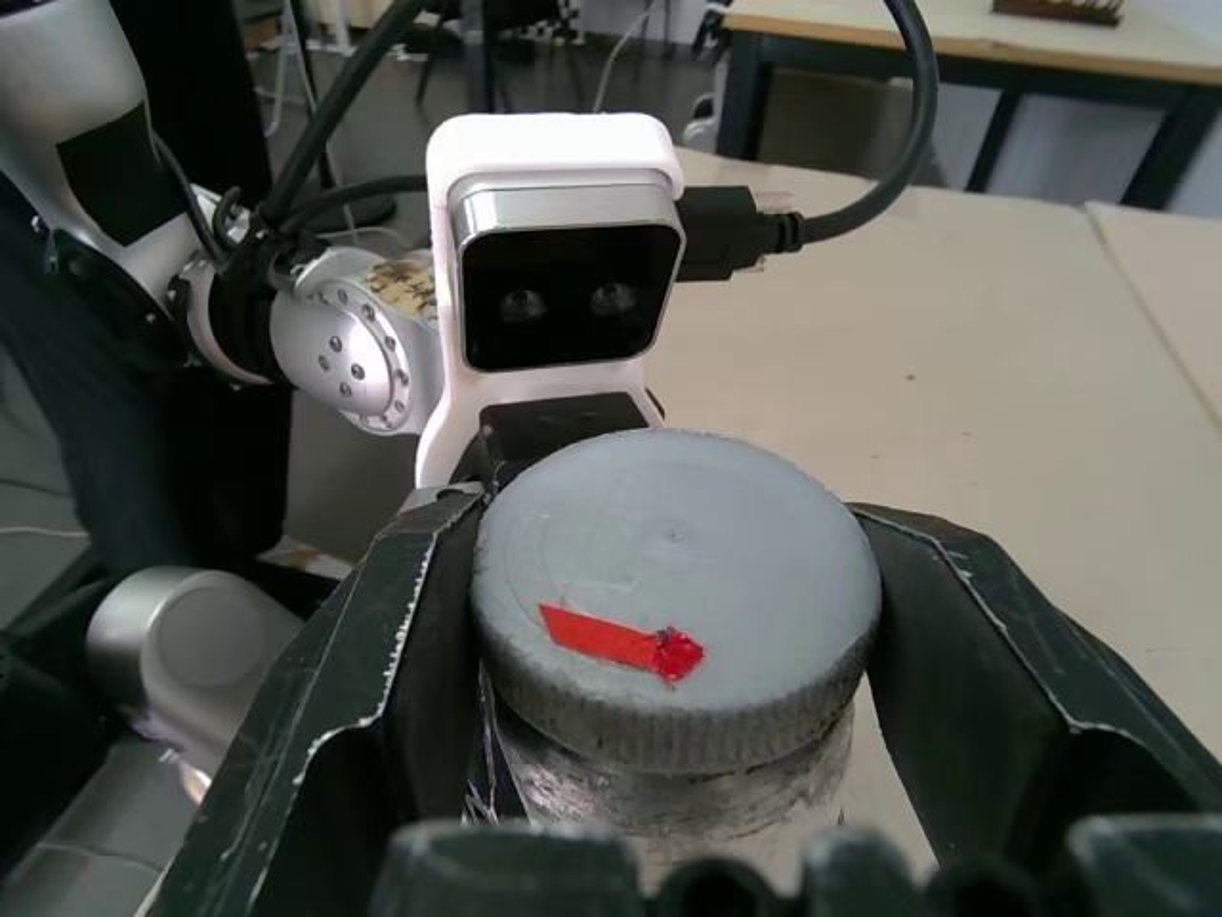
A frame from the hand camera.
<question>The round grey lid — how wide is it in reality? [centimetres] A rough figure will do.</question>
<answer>4 centimeters</answer>
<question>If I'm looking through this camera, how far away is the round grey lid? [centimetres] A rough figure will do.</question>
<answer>9 centimeters</answer>
